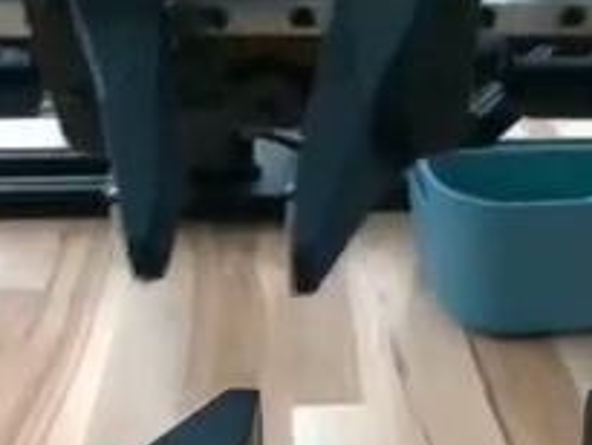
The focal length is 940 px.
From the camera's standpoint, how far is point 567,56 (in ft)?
0.752

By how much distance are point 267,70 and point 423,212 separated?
270mm

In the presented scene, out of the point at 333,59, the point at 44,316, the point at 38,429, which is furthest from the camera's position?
the point at 44,316

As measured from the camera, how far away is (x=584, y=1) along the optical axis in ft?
0.680

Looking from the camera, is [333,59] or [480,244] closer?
[333,59]

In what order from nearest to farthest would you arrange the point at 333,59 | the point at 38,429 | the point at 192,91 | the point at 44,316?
the point at 333,59 → the point at 192,91 → the point at 38,429 → the point at 44,316

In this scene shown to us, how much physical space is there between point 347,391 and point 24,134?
377 mm

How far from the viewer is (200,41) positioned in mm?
223

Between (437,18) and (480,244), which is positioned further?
(480,244)

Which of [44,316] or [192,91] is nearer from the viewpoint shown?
[192,91]

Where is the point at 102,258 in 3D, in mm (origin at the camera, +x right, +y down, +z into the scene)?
(-111, 21, 548)

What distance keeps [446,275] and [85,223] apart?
0.240 m

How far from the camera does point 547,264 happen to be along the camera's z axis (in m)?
0.435

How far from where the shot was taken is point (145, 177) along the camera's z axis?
0.555 ft

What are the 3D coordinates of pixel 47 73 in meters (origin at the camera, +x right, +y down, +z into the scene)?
(-0.054, -0.032, 0.209)

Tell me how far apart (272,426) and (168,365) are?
0.070 m

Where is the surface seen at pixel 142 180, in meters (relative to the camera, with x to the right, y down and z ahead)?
(-0.027, -0.007, 0.169)

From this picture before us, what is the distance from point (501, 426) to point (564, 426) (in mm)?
28

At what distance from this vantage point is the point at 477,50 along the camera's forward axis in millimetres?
227

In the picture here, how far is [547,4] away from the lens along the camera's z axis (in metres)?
0.209

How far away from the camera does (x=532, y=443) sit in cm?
38.9

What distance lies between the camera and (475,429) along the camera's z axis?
0.398 m

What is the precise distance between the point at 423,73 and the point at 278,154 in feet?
1.435
